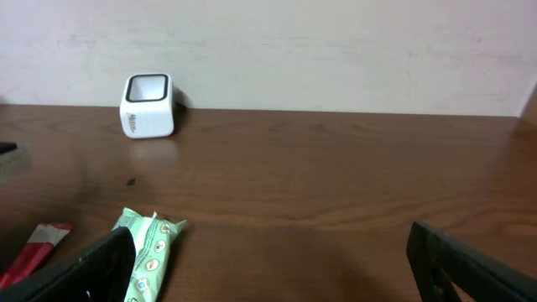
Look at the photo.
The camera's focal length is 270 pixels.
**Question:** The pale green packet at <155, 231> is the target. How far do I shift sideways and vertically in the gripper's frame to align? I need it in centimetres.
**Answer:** 10.8 to the left / 11.1 down

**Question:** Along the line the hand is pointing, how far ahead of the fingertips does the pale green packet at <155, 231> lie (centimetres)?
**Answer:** 13.4

